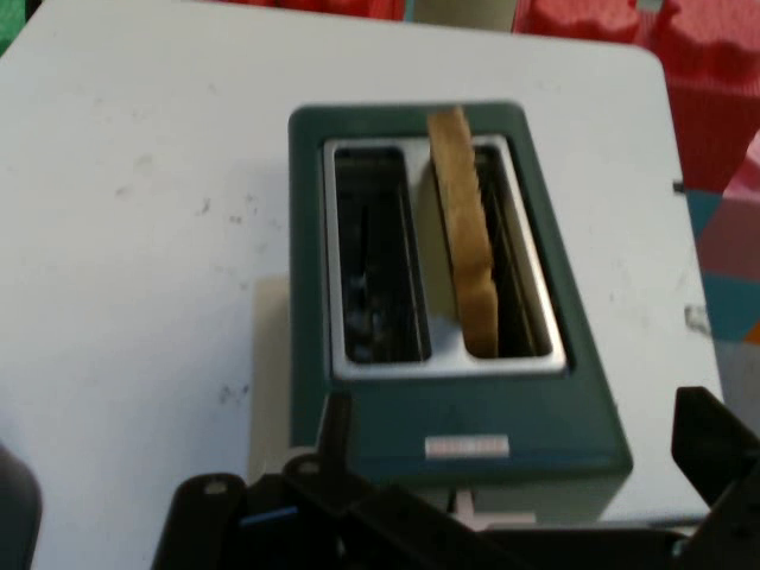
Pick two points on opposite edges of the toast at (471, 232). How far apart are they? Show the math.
Actual span: about 1.6 cm
Endpoints: (446, 237), (487, 230)
Span in pixels = sqrt((487 - 446)^2 + (237 - 230)^2) = 42 px
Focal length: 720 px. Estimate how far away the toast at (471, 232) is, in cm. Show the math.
Depth = focal length * actual span / span in pixels = 720 * 1.6 / 42 = 27.4 cm
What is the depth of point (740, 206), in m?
0.965
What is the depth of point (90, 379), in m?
0.470
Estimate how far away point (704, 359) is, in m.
0.492
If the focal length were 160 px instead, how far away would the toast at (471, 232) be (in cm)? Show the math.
Depth = focal length * actual span / span in pixels = 160 * 1.6 / 42 = 6.1 cm
